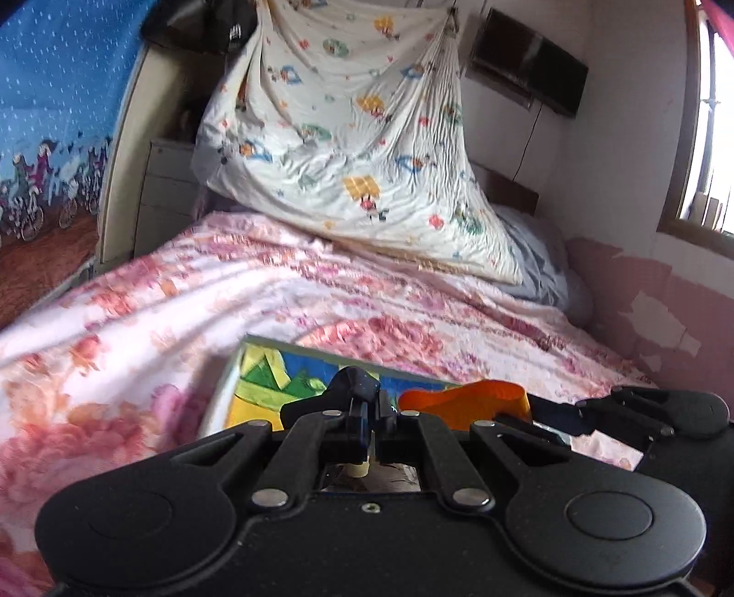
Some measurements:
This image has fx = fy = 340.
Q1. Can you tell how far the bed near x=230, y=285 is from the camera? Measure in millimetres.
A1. Roughly 586 millimetres from the viewpoint.

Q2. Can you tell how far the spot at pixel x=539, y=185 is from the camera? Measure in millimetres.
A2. Roughly 1839 millimetres from the viewpoint.

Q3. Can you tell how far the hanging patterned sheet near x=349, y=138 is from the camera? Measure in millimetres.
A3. Roughly 1256 millimetres from the viewpoint.

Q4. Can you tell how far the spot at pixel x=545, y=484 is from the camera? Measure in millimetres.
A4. Roughly 59 millimetres from the viewpoint.

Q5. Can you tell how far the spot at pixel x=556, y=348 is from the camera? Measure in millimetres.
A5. Roughly 891 millimetres from the viewpoint.

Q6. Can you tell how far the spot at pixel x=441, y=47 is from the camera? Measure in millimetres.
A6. Roughly 1389 millimetres from the viewpoint.

